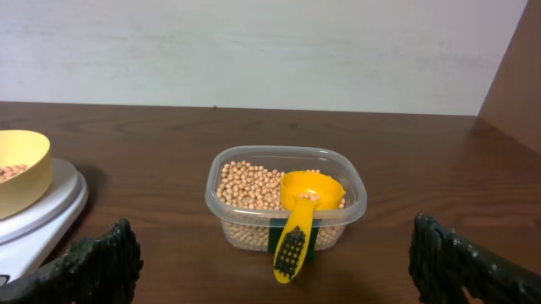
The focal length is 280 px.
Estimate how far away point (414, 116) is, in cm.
64.7
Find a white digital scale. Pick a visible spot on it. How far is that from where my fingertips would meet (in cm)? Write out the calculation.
Where the fingertips would meet: pixel (267, 251), depth ≈ 9.5 cm
White digital scale: pixel (32, 229), depth ≈ 26.5 cm
Forward = object depth − fingertip depth = 26.5 − 9.5 = 17.0 cm
Right of the fingertips ≈ -22.9 cm
Down from the fingertips ≈ 4.2 cm
Distance = √(forward² + right² + down²) = √(17.0² + (-22.9)² + 4.2²) = 28.8 cm
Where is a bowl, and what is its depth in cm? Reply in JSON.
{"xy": [25, 144], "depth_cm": 30.8}
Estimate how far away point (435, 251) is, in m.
0.076
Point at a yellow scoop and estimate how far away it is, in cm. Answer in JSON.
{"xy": [301, 181], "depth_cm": 30.6}
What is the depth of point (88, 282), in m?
0.073
